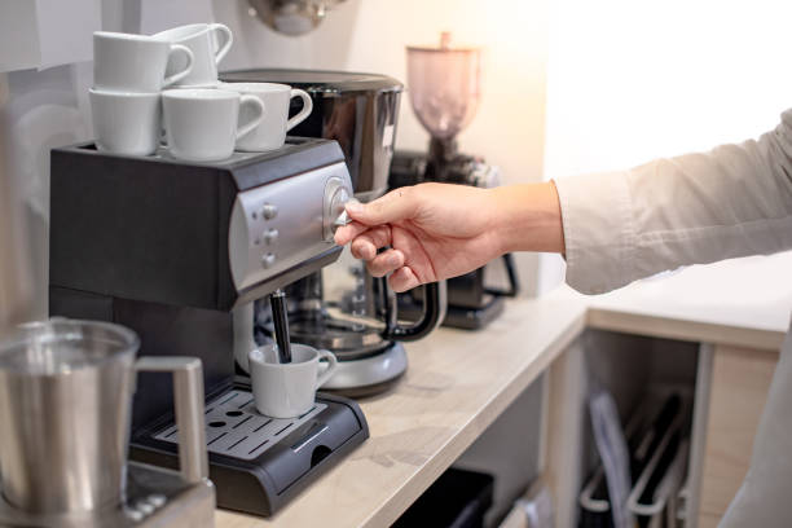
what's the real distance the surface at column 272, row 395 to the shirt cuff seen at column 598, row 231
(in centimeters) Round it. 33 cm
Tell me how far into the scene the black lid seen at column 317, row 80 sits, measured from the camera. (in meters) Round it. 1.38 m
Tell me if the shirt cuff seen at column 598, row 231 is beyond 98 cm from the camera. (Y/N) Y
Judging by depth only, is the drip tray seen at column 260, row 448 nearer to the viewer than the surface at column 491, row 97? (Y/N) Y
